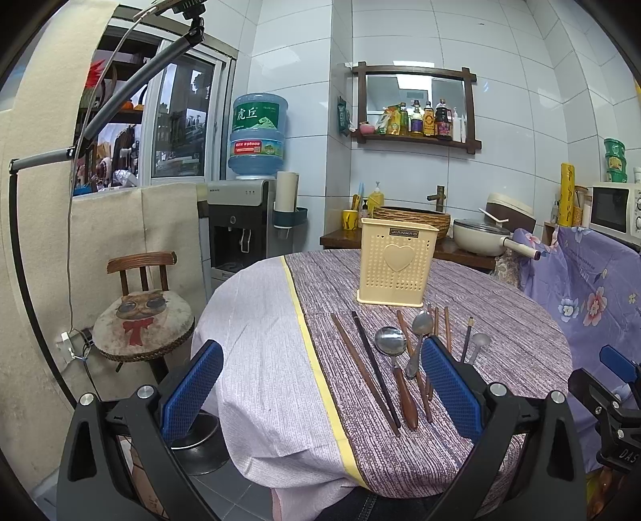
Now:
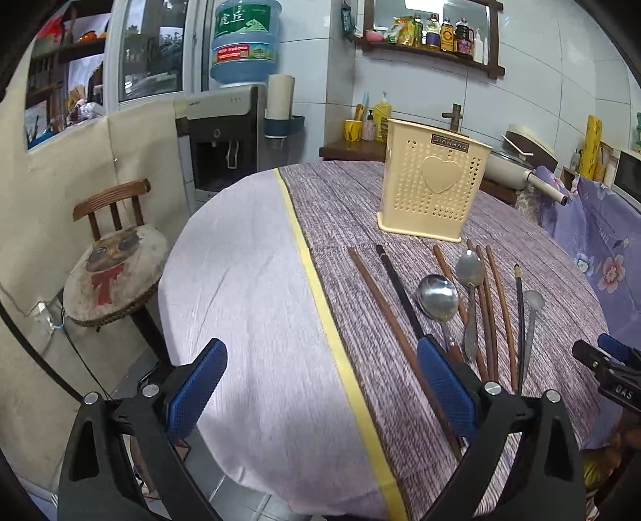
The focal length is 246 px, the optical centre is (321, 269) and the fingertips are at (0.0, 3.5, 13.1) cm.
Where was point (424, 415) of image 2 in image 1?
[371, 406]
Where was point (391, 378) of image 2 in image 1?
[350, 385]
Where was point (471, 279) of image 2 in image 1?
[421, 330]
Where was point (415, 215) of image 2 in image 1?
[383, 289]
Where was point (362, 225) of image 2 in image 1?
[344, 299]
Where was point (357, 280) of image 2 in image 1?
[334, 333]
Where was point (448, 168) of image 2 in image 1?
[404, 252]
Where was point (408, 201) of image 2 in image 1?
[376, 279]
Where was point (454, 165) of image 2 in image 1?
[408, 249]
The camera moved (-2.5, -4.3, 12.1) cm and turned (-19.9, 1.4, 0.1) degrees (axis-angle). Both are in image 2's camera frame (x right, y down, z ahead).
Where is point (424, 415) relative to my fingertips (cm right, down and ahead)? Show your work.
Same point in image 1: (371, 406)
Lens distortion: significant, but it mostly cancels in the depth
With the camera's turn undone = (371, 406) rotated by (19.9, -1.4, -0.1) degrees = (360, 308)
Disparity in y = 308 - 415 = -107 px
Pixels from centre = 308 - 269 = 39 px
Depth = (focal length * move down - pixels from centre * move ahead) / disparity = (246 * (-4.3) - 39 * 12.1) / (-107) = (-1057.8 - 471.9) / (-107) = -1529.7 / (-107) = 14.3 cm
Right of the camera ≈ 7.5 cm
Down from the camera ≈ 10.6 cm
Offset = (right, down, depth) - fingertips = (7.5, 10.6, 14.3) - (0.0, 3.5, 13.1) = (7.5, 7.1, 1.2) cm
Would closing now pinch that exact spot? no
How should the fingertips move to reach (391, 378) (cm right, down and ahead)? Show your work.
Same point in image 1: (350, 385)
Lens distortion: significant, but it mostly cancels in the depth
With the camera's turn undone = (350, 385) rotated by (19.9, -1.4, -0.1) degrees = (342, 292)
Disparity in y = 292 - 378 = -86 px
Pixels from centre = 292 - 269 = 23 px
Depth = (focal length * move down - pixels from centre * move ahead) / disparity = (246 * (-4.3) - 23 * 12.1) / (-86) = (-1057.8 - 278.3) / (-86) = -1336.1 / (-86) = 15.5 cm
Right of the camera ≈ 4.9 cm
Down from the camera ≈ 7.7 cm
Offset = (right, down, depth) - fingertips = (4.9, 7.7, 15.5) - (0.0, 3.5, 13.1) = (4.9, 4.2, 2.4) cm
Would closing now pinch that exact spot? no
